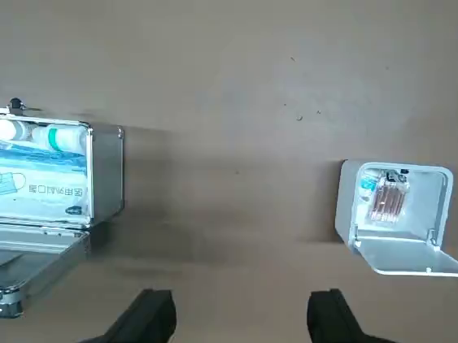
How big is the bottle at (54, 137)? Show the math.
True size: about 8.4 cm
Opposite edges: (31, 135), (85, 141)
Size in pixels = sqrt((85 - 31)^2 + (141 - 135)^2) = 54 px
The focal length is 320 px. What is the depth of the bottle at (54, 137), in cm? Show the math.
Depth = focal length * true size / size in pixels = 320 * 8.4 / 54 = 49.8 cm
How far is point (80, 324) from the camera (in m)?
0.639
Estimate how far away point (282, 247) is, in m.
0.611
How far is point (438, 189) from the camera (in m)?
0.491
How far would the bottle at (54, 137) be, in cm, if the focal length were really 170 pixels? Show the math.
Depth = focal length * true size / size in pixels = 170 * 8.4 / 54 = 26.4 cm
